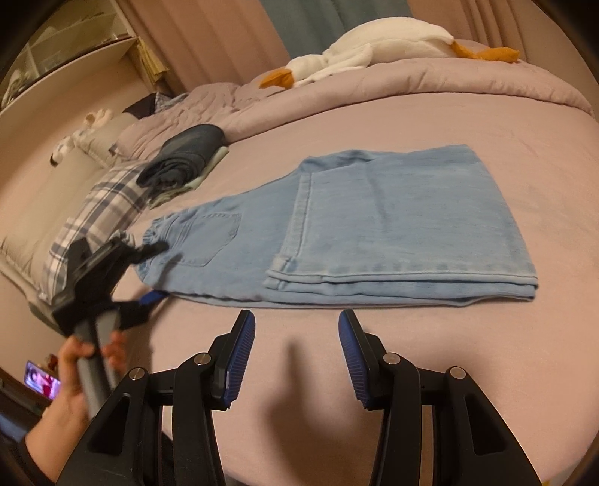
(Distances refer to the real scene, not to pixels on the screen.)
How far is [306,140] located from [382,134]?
146 millimetres

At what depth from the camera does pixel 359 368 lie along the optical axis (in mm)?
77

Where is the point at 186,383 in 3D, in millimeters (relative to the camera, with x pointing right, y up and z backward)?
(-36, -41, -60)

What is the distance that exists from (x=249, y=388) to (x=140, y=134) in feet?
3.25

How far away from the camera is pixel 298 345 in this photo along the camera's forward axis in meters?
0.15

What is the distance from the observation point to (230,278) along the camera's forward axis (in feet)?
0.66

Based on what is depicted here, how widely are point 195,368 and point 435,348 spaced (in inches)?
4.87

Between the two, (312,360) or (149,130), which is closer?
(312,360)

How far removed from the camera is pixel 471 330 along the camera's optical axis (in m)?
0.10

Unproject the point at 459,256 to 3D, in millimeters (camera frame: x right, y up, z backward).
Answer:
(109, 0, -130)

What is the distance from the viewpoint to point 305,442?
0.341 ft

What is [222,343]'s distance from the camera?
85 millimetres

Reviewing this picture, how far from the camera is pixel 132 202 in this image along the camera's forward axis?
56.0cm

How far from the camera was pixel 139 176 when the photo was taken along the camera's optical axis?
1.524 ft

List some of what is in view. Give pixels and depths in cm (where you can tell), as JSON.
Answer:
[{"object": "pants", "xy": [374, 232]}, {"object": "pink bed", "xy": [486, 340], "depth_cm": 9.6}, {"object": "dark folded garment", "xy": [187, 156], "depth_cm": 43.7}, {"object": "plush goose", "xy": [374, 49]}, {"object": "plaid pillow", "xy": [96, 208]}, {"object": "rumpled duvet", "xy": [411, 85], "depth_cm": 36.1}]

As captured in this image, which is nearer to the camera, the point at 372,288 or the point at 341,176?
the point at 372,288

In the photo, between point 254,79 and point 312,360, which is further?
point 254,79

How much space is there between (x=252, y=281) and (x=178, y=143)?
49.3cm
